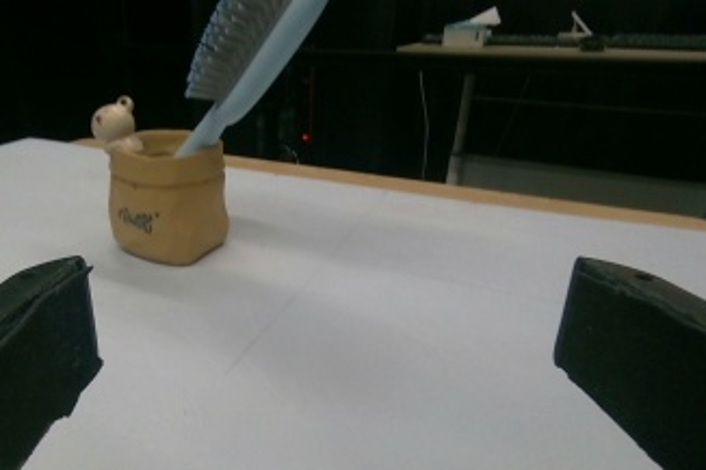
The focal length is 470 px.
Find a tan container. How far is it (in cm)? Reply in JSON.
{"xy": [170, 215], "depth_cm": 30.7}
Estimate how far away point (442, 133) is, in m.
1.656
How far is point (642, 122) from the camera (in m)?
1.444
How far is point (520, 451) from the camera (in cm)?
18.6
